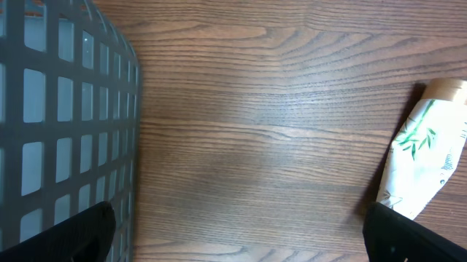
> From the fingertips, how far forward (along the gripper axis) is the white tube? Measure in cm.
16
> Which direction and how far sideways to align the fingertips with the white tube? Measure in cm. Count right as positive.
+22
